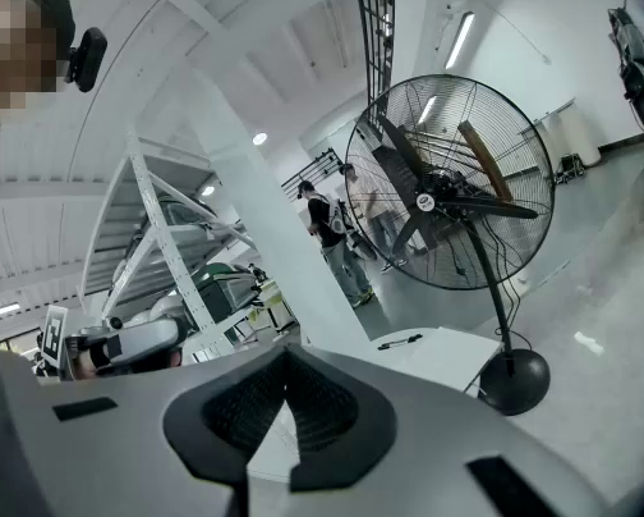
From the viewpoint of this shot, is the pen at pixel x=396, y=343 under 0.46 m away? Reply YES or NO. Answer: NO
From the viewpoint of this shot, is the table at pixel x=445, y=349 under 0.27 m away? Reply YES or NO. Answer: NO
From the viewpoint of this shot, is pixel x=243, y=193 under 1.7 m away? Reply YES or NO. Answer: YES
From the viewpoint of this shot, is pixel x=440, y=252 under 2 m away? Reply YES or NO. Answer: YES
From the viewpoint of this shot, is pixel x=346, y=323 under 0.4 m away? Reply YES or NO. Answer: NO
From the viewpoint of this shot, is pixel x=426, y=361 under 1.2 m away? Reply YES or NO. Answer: YES
